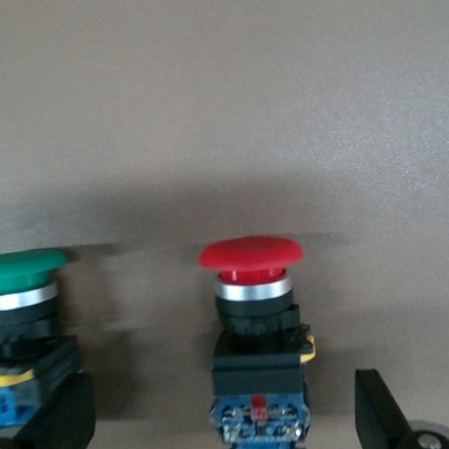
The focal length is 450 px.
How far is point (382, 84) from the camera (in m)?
0.190
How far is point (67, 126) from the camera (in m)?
0.200
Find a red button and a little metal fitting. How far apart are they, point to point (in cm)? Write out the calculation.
Red button: pixel (249, 260), depth ≈ 17.0 cm
Little metal fitting: pixel (16, 301), depth ≈ 17.9 cm
Offset in the image plane ≈ 9.6 cm
Depth offset = 17.9 − 17.0 = 0.9 cm
Distance = √(offset in the image plane² + depth offset²) = √(9.6² + 0.9²) = 9.6 cm
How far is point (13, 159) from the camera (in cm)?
20.3
